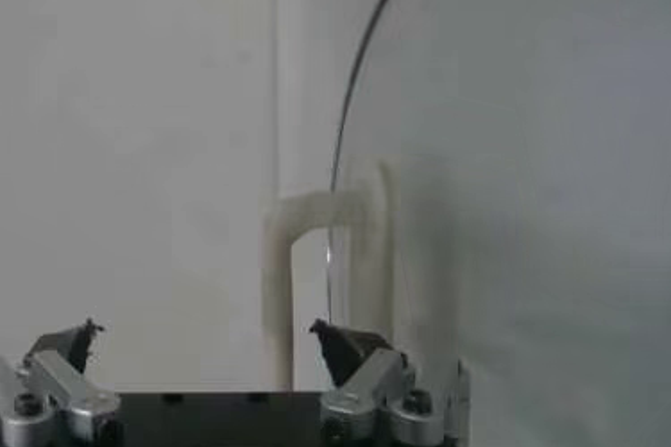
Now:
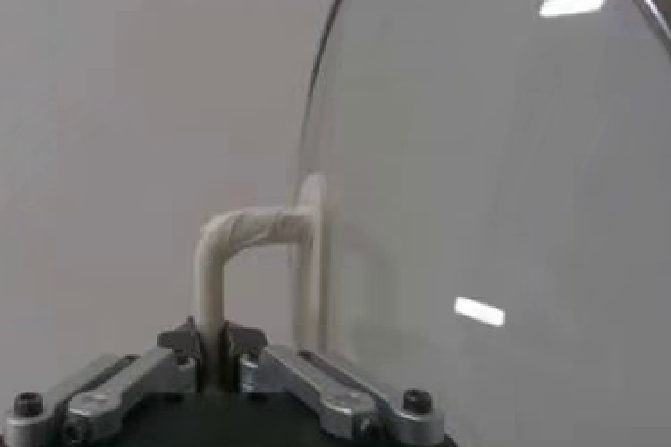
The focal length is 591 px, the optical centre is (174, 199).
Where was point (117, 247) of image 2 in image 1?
out of view
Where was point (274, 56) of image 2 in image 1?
out of view
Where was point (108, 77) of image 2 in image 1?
out of view
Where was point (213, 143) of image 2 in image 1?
out of view
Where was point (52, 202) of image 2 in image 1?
out of view
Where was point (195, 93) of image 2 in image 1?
out of view
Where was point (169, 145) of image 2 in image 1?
out of view
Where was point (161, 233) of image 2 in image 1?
out of view
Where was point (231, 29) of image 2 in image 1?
out of view
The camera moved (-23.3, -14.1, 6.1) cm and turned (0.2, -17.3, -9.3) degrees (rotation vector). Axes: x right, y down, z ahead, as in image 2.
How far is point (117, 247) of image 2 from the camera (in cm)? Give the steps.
In image 1: out of view, so can't triangulate
Depth ≈ 56.6 cm
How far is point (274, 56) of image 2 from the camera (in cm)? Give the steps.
In image 1: out of view, so can't triangulate
Depth ≈ 51.7 cm
